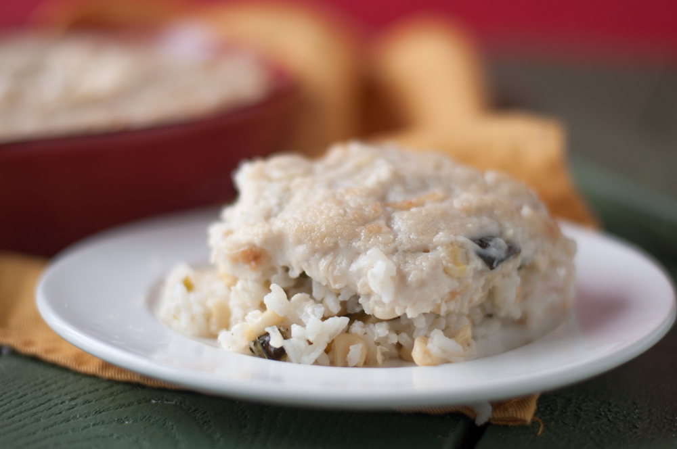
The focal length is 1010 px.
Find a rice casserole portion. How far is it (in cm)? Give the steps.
Position in the image: (373, 261)
Endpoints: (170, 274), (573, 247)
Apparent span = √((573 − 170)² + (274 − 247)²) = 404 px
True span ≈ 11.8 cm
Depth = focal length × true span ÷ apparent span = 1010 × 11.8 ÷ 404 = 29.5 cm
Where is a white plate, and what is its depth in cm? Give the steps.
Position in the image: (150, 347)
Endpoints: (41, 310), (657, 338)
Apparent span = √((657 − 41)² + (338 − 310)²) = 617 px
True span ≈ 17.7 cm
Depth = focal length × true span ÷ apparent span = 1010 × 17.7 ÷ 617 = 29.0 cm
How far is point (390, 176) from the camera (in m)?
0.32
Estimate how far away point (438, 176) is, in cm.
32.8
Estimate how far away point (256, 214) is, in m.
0.31
